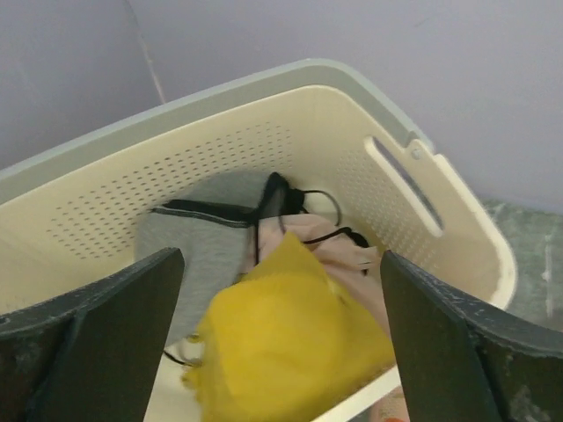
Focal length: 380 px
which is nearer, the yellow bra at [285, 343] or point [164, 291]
point [164, 291]
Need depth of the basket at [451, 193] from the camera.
It's about 278 mm away.
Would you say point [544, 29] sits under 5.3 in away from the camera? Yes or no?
no
